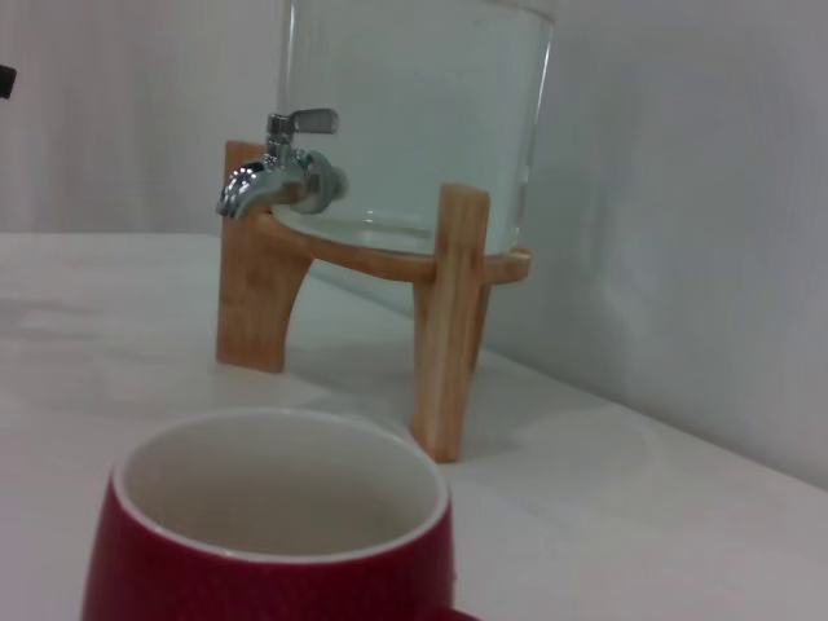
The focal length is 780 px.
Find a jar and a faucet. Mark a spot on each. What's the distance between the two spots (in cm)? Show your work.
Jar: pixel (432, 83), depth ≈ 39.7 cm
Faucet: pixel (294, 177), depth ≈ 40.4 cm
Offset across the image ≈ 8.5 cm
Depth offset = 40.4 - 39.7 = 0.7 cm
Distance = √(offset across the image² + depth offset²) = √(8.5² + 0.7²) = 8.5 cm
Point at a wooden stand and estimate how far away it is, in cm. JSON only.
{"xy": [268, 258], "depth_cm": 49.2}
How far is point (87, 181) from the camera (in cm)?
116.2
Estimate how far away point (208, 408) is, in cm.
44.6
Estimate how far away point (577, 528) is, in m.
0.371
